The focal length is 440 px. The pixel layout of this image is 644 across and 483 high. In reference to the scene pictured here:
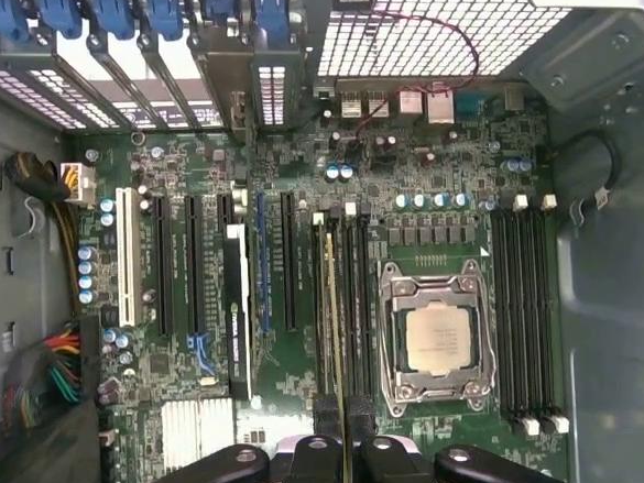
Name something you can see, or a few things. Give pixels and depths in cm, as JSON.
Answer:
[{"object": "silver processor", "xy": [439, 340], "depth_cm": 28.7}, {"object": "motherboard", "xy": [404, 196], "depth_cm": 29.0}]

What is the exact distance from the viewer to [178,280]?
0.281 m

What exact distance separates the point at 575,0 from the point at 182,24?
0.154 metres

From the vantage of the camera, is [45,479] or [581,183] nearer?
[45,479]

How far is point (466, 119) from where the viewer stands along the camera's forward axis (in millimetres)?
303

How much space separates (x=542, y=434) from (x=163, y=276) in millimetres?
277

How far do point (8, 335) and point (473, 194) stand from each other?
288 mm

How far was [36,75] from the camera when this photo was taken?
192 millimetres

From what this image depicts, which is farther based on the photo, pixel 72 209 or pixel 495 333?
pixel 495 333

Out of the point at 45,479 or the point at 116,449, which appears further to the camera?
the point at 116,449

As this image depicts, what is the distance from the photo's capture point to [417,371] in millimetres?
286

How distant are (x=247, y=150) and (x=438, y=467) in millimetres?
167

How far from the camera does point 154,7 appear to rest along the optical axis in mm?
166

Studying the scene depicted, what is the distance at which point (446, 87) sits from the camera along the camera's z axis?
10.78 inches

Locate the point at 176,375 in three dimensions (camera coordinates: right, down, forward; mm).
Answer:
(-94, 87, 278)

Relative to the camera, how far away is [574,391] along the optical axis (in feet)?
0.962

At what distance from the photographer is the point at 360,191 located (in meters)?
0.295

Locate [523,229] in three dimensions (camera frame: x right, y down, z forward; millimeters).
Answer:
(138, -8, 300)
